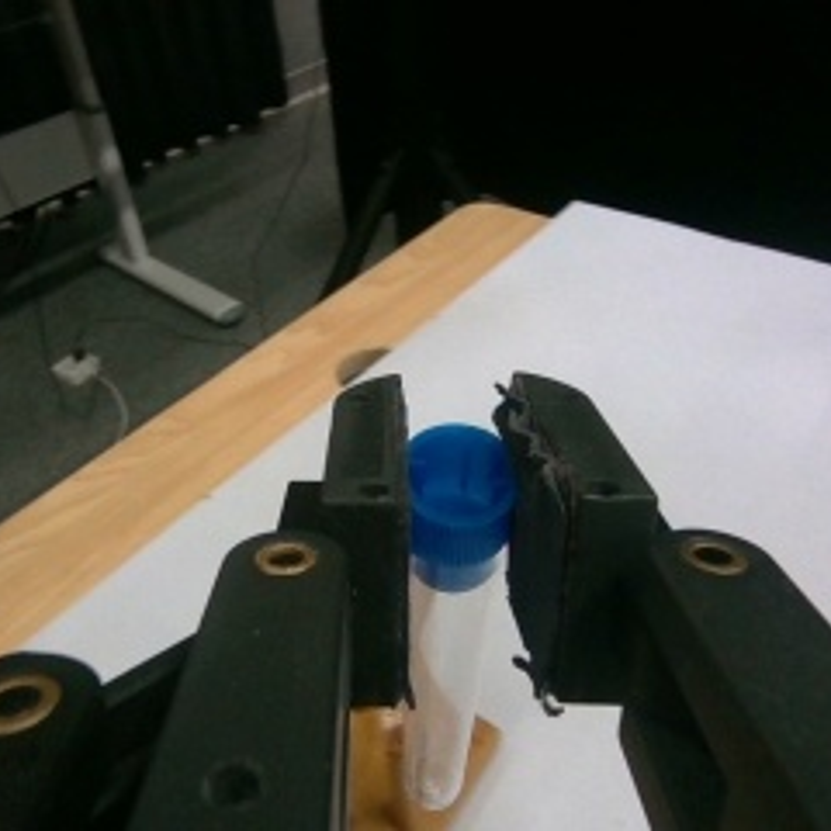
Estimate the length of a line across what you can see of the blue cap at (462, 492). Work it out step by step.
Actual span ≈ 2.1 cm
Edge pixels: (462, 424), (462, 590)
Apparent span = 590 - 424 = 166 px
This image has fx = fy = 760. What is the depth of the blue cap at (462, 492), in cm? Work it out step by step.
Distance = focal length · actual span / apparent span = 760 · 2.1 / 166 = 9.6 cm
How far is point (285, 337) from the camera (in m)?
0.53
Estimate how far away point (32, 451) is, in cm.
137.6
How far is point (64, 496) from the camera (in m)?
0.43
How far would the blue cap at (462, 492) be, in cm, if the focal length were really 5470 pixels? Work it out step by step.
Distance = focal length · actual span / apparent span = 5470 · 2.1 / 166 = 69.2 cm
